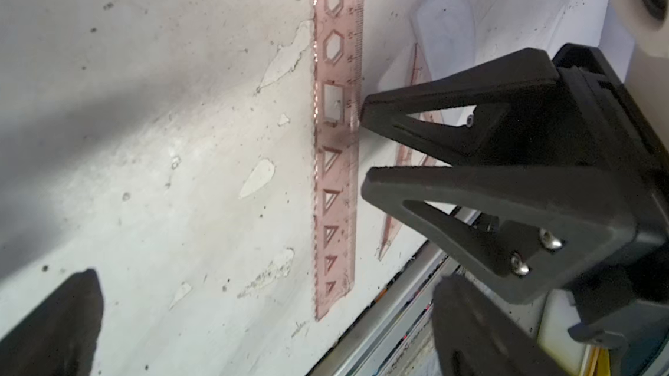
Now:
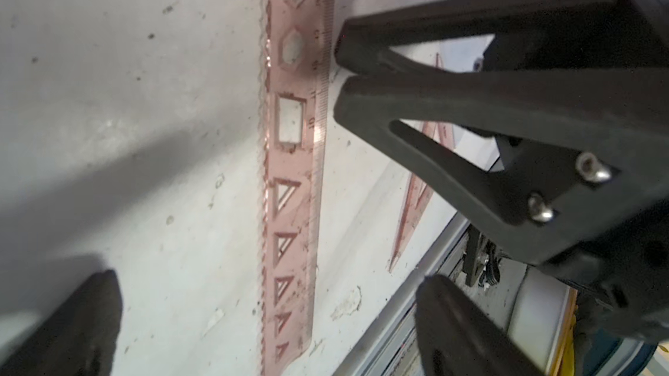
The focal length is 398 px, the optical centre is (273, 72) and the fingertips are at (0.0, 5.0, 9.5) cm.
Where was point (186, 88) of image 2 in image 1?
[133, 75]
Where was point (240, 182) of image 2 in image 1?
[198, 164]
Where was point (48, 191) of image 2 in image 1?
[4, 162]
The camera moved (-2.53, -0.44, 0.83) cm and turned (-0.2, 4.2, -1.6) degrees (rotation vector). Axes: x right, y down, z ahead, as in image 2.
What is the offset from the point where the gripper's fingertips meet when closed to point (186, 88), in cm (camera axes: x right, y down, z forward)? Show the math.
Same point in image 1: (133, 75)
Lens distortion: small
With the camera's turn undone = (133, 75) rotated by (0.2, -4.2, 1.6) degrees = (99, 69)
Parallax in x = 99 - 186 = -87 px
Pixels from centre = 99 - 273 = -174 px
Depth = (focal length * move right - pixels from centre * move ahead) / parallax = (398 * (-2.53) - (-174) * 0.83) / (-87) = (-1006.94 - (-144.42)) / (-87) = -862.52 / (-87) = 9.9 cm
Right of the camera = (x - centre x) * depth / focal length = (186 - 273) * 9.9 / 398 = -2.2 cm
Down from the camera = (y - centre y) * depth / focal length = (88 - 72) * 9.9 / 398 = 0.4 cm
Offset = (right, down, depth) - fingertips = (-2.2, 0.4, 9.9) - (0.0, 5.0, 9.5) = (-2.2, -4.6, 0.4) cm
If I closed now, would that point be between the fingertips? no
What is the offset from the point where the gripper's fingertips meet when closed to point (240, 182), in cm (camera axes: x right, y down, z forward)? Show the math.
Same point in image 1: (198, 164)
Lens distortion: small
With the camera's turn undone = (198, 164) rotated by (0.2, -4.2, 1.6) degrees = (165, 162)
Parallax in x = 165 - 240 = -75 px
Pixels from centre = 165 - 273 = -108 px
Depth = (focal length * move right - pixels from centre * move ahead) / parallax = (398 * (-2.53) - (-108) * 0.83) / (-75) = (-1006.94 - (-89.64)) / (-75) = -917.3 / (-75) = 12.2 cm
Right of the camera ≈ -1.0 cm
Down from the camera ≈ 3.2 cm
Offset = (right, down, depth) - fingertips = (-1.0, 3.2, 12.2) - (0.0, 5.0, 9.5) = (-1.0, -1.8, 2.7) cm
If I closed now, would that point be between the fingertips? no
